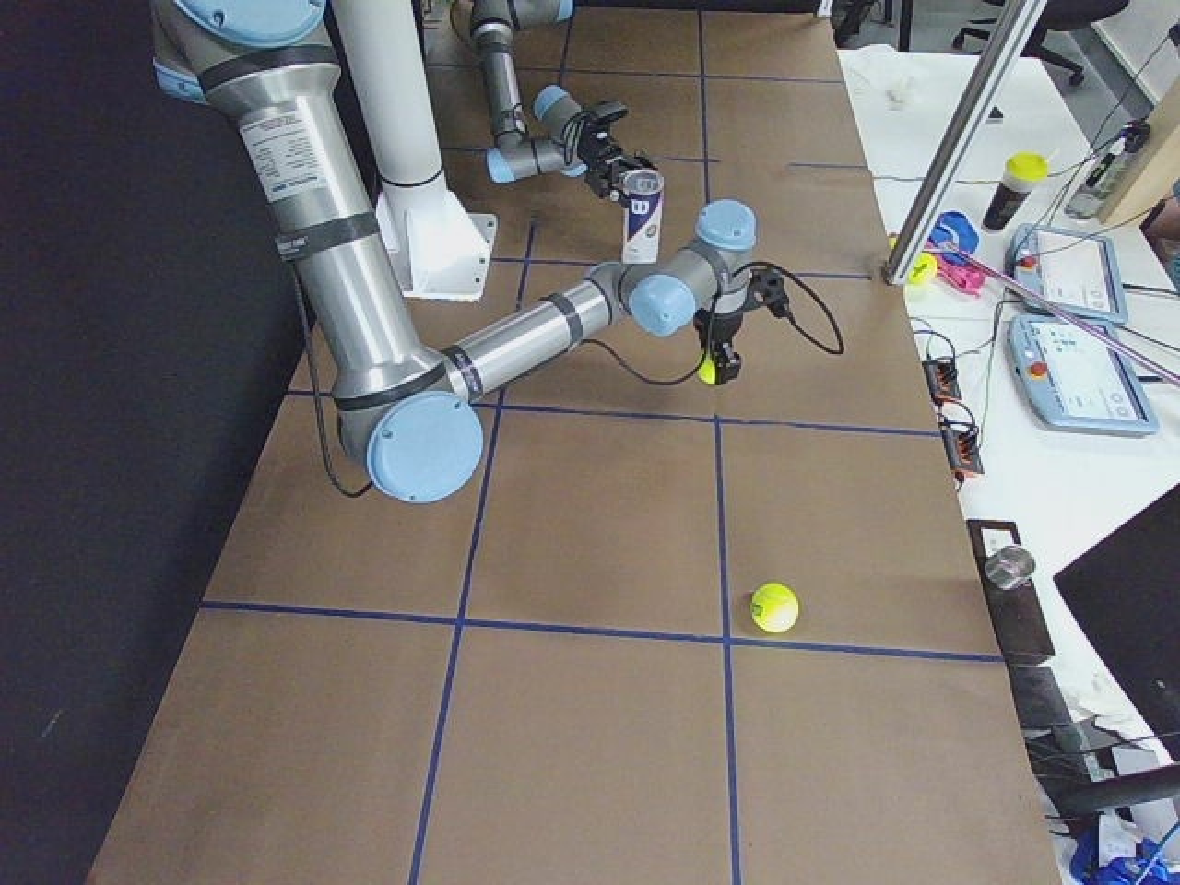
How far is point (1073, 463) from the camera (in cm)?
130.8
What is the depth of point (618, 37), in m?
2.06
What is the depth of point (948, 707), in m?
0.95
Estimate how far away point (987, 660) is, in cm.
98.4
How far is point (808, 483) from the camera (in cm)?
116.5
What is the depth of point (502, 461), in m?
1.19
